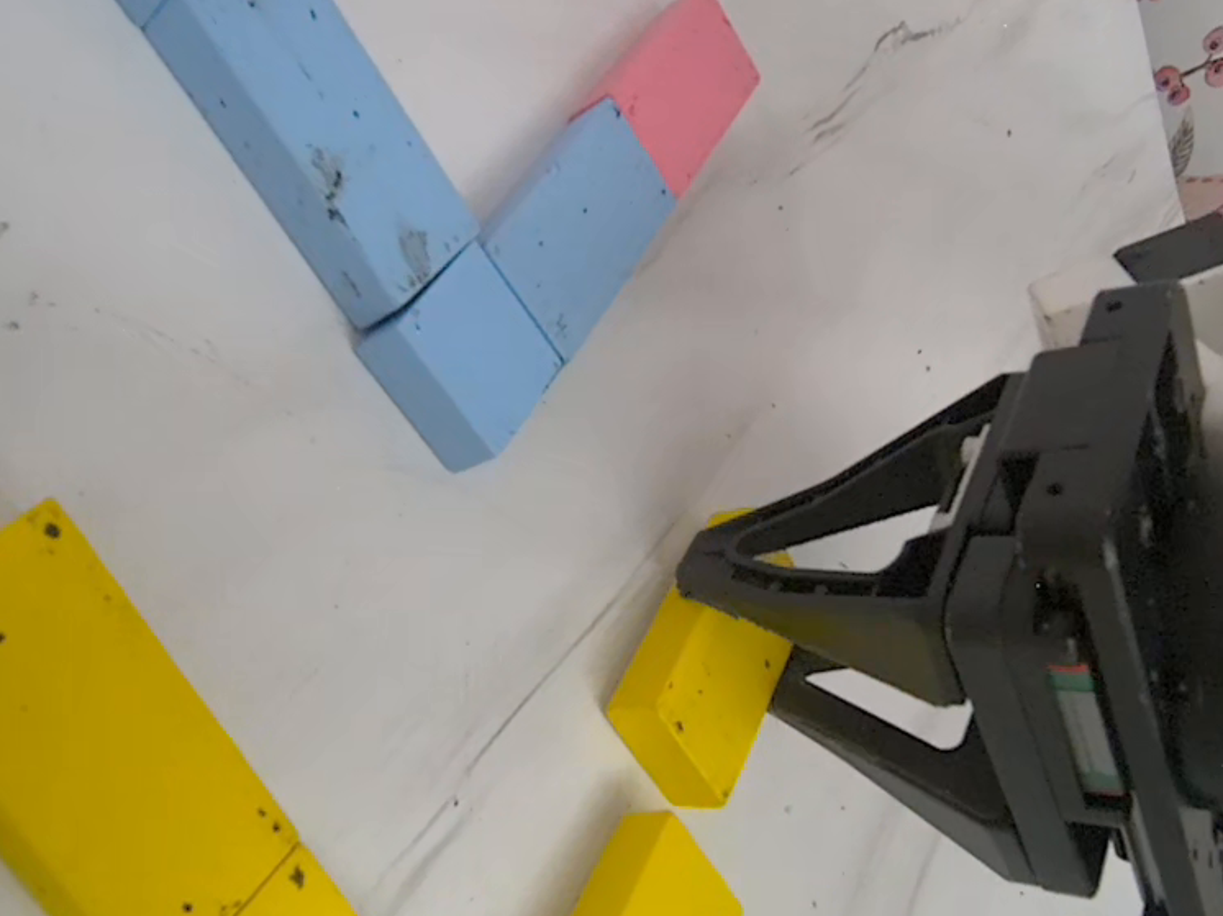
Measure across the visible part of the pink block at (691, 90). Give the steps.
True span ≈ 3.3 cm
Endpoints: (633, 42), (732, 124)
Span in pixels = √((732 − 633)² + (124 − 42)²) = 129 px
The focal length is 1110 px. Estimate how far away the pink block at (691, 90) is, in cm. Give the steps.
Distance from the camera = focal length × true span ÷ span in pixels = 1110 × 3.3 ÷ 129 = 28.4 cm
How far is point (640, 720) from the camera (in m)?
0.23
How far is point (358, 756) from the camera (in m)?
0.19
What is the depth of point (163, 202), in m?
0.19
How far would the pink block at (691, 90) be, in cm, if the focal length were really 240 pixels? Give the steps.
Distance from the camera = focal length × true span ÷ span in pixels = 240 × 3.3 ÷ 129 = 6.1 cm
